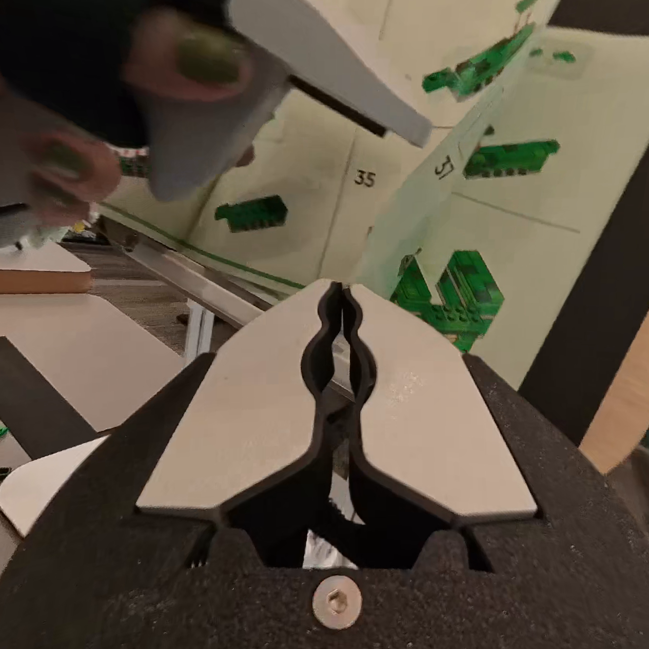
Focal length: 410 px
Of point (x=626, y=132) and point (x=532, y=482), the more remote from the camera is point (x=626, y=132).
As far as I can tell, point (x=315, y=29) is 84 mm from the camera.
Between point (x=221, y=332) and point (x=67, y=507), the one that comes first in depth is point (x=67, y=507).
Looking through the camera, point (x=53, y=38) is about 84 mm away.
Looking through the camera, point (x=472, y=384) is about 86 mm away.
Going straight from point (x=315, y=29) to point (x=472, y=384) covers 81 mm.
